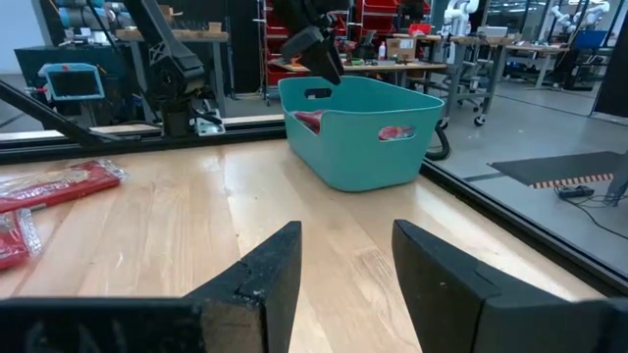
Q1. What distance separates point (141, 130) from the camera?
A1. The camera is separated from point (141, 130) by 61.1 cm.

Q2. What distance separates point (425, 72) from the camera?
A2. The camera is separated from point (425, 72) by 380.3 cm.

Q3. What distance separates the basket @ (363, 137) from the camera?
A3. The camera is separated from the basket @ (363, 137) by 39.7 cm.

Q4. What distance separates point (587, 88) from the camera?
A4. The camera is separated from point (587, 88) by 514.7 cm.

Q5. What distance separates point (395, 320) from the camera?
A5. The camera is separated from point (395, 320) by 25.6 cm.

Q6. What distance separates point (304, 14) from the camera?
A6. The camera is separated from point (304, 14) by 46.9 cm.

